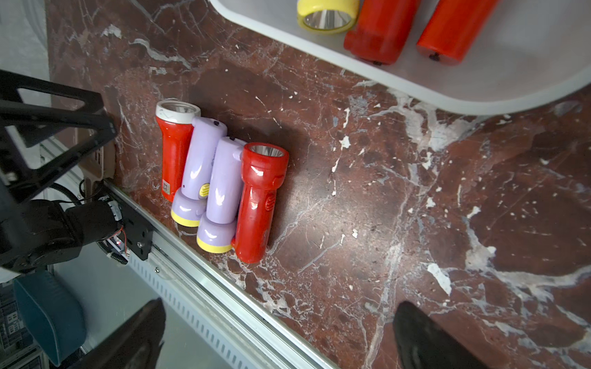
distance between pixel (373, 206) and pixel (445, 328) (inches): 4.5
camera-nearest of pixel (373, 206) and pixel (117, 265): pixel (373, 206)
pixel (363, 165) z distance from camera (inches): 8.5
